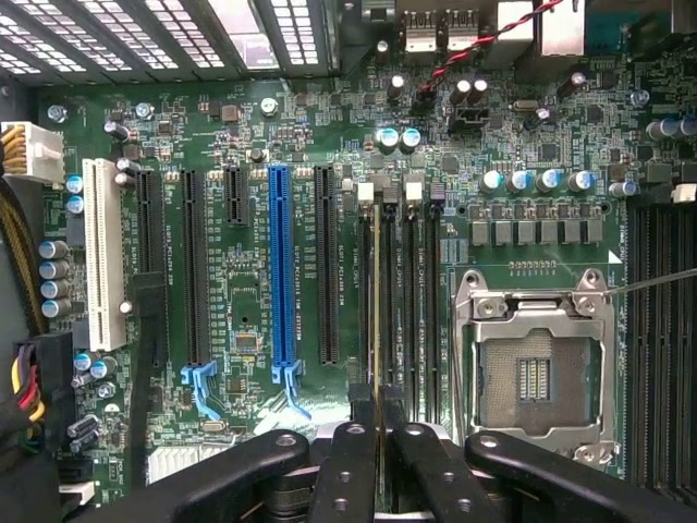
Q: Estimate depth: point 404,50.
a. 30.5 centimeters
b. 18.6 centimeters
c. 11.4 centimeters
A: b.
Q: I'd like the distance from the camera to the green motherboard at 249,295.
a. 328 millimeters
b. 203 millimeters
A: b.
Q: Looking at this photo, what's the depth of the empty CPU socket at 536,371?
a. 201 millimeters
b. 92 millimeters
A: a.
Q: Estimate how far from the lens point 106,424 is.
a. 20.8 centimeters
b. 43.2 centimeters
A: a.
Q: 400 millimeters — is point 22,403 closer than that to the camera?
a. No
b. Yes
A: b.
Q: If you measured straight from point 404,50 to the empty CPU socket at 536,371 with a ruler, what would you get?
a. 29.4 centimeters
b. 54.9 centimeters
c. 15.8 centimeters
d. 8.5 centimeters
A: c.
